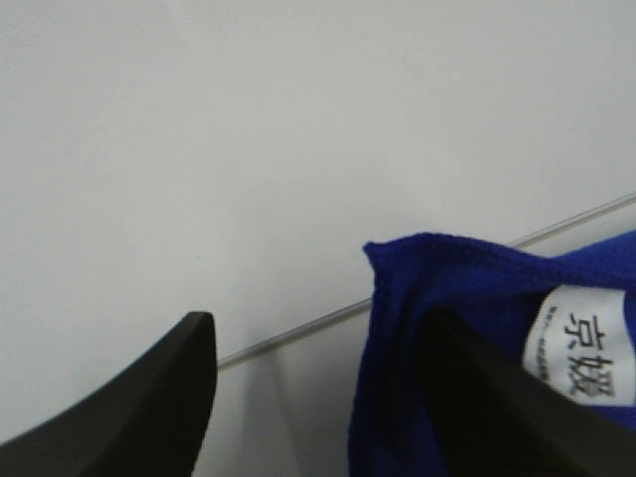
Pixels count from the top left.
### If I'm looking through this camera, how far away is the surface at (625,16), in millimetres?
Roughly 243 mm

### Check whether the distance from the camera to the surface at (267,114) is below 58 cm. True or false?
True

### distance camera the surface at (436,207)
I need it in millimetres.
Roughly 193 mm

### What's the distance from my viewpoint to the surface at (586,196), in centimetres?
Roughly 18.6 cm

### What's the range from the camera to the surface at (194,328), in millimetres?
Roughly 104 mm

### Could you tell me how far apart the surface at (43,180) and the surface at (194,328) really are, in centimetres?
Roughly 17.0 cm

